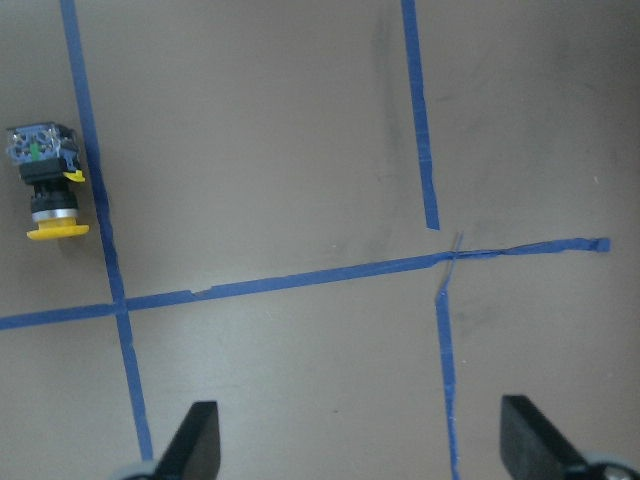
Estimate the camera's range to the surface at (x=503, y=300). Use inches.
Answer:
14.2 in
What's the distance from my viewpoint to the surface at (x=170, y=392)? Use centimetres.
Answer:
35.9 cm
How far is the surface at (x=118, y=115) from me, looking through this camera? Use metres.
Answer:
0.335 m
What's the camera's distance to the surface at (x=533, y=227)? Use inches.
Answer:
14.0 in
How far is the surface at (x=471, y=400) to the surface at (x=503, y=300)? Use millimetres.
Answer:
84 mm
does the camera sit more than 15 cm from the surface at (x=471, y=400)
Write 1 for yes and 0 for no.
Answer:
1
